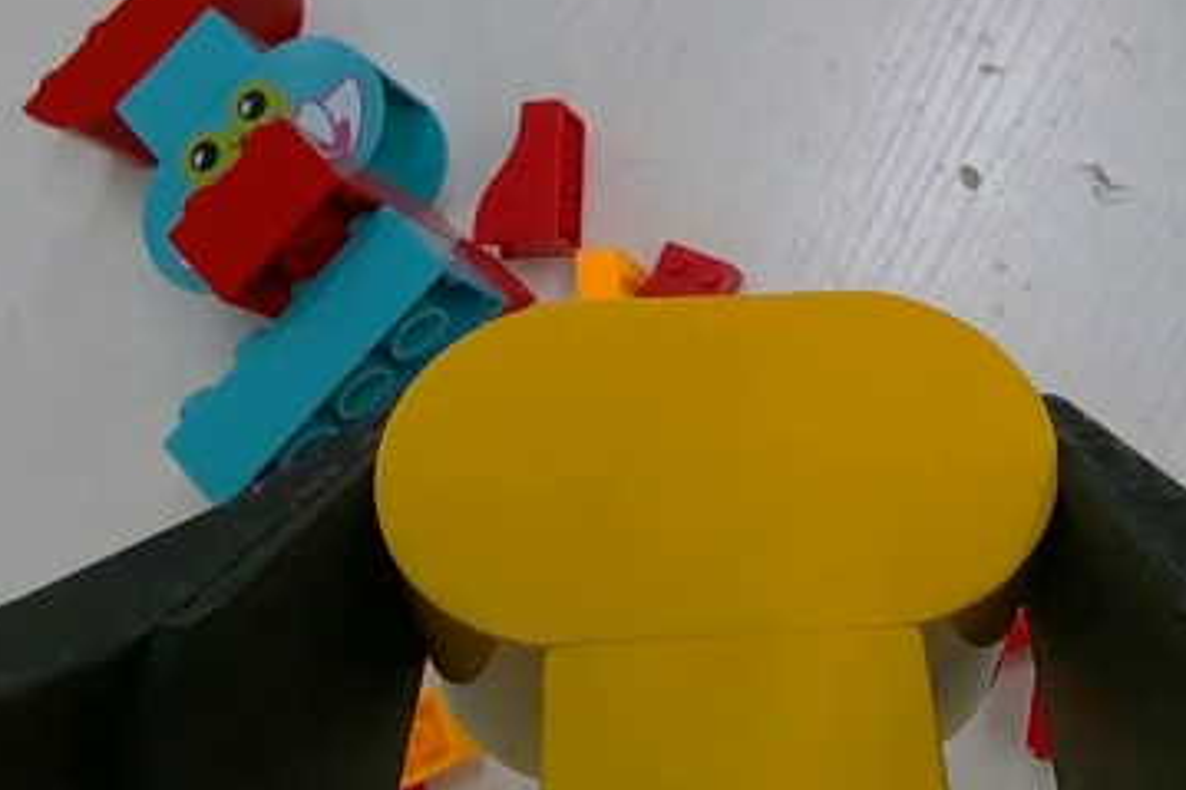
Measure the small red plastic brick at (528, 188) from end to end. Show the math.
Actual span ≈ 3.3 cm
Endpoints: (528, 104), (528, 256)
Span in pixels = 256 - 104 = 152 px
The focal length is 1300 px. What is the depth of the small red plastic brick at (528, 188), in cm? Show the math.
Distance = focal length · actual span / span in pixels = 1300 · 3.3 / 152 = 28.2 cm
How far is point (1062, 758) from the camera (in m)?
0.124
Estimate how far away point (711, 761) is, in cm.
10.0
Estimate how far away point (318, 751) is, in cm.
10.6
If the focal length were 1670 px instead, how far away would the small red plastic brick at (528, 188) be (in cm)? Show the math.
Distance = focal length · actual span / span in pixels = 1670 · 3.3 / 152 = 36.3 cm
